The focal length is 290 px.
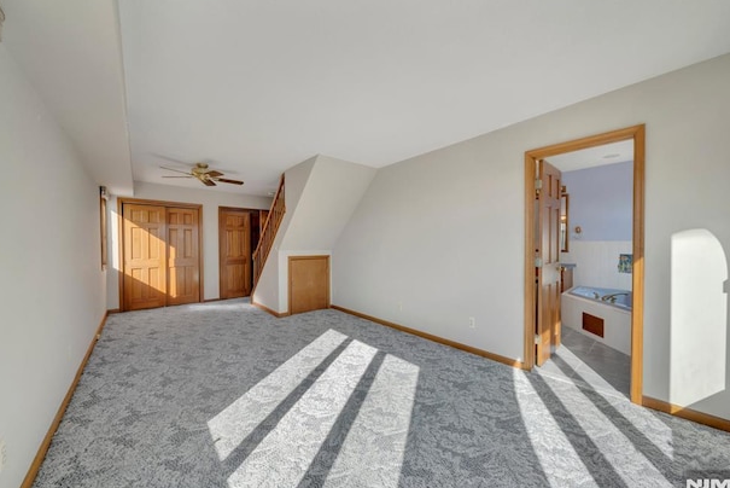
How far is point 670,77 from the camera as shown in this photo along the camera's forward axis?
1.96 meters

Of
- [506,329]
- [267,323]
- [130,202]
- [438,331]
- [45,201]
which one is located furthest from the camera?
[130,202]

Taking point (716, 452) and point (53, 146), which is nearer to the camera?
point (716, 452)

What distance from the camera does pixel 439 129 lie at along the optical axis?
9.70ft

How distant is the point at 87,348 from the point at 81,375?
2.02 ft

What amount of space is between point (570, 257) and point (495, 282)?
3385 millimetres

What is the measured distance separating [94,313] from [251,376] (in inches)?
106

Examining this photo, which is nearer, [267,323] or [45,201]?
[45,201]

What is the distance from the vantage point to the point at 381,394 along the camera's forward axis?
2329 mm

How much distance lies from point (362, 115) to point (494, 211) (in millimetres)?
1653

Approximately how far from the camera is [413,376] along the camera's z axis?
2640 millimetres

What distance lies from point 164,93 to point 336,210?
280 centimetres

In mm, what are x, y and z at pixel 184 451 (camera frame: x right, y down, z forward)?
(-1076, 1238, 1740)

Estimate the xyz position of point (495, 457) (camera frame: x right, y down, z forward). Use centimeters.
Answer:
(76, 124, 164)

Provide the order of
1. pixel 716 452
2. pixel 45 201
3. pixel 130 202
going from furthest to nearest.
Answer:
pixel 130 202, pixel 45 201, pixel 716 452

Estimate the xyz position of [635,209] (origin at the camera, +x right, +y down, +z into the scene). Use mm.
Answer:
(2077, -262, 2132)

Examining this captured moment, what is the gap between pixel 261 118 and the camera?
2727 millimetres

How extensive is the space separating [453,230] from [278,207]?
300 cm

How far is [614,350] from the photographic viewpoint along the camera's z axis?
10.5ft

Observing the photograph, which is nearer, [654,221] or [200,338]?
[654,221]

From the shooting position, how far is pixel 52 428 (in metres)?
1.93

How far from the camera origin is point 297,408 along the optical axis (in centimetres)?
216

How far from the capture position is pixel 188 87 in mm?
2187
